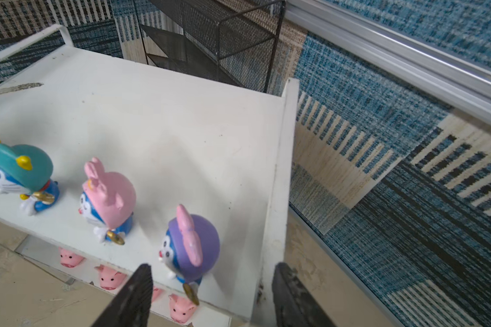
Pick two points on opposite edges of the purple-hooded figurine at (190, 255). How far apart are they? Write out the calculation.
Physical size: about 2.6 cm
Opposite edges: (162, 243), (213, 265)
Size in pixels = sqrt((213 - 162)^2 + (265 - 243)^2) = 56 px
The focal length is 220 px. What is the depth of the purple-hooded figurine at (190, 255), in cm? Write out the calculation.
Depth = focal length * physical size / size in pixels = 220 * 2.6 / 56 = 10.2 cm
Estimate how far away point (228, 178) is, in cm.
17.3
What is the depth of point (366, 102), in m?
0.33
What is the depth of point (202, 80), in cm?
25.6
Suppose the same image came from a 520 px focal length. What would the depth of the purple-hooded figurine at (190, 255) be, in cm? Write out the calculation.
Depth = focal length * physical size / size in pixels = 520 * 2.6 / 56 = 24.1 cm
